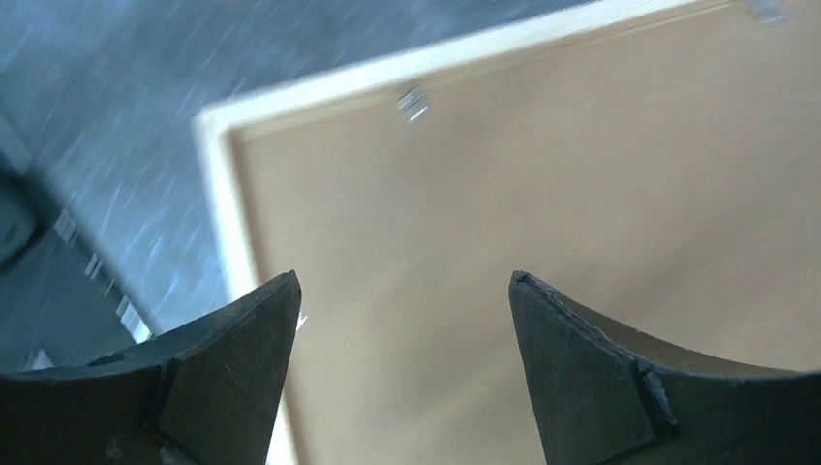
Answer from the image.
- How much further along its pointing direction must the tool tip go to reach the level of the board at x=484, y=195 in inches?
- Around 3.4 in forward.
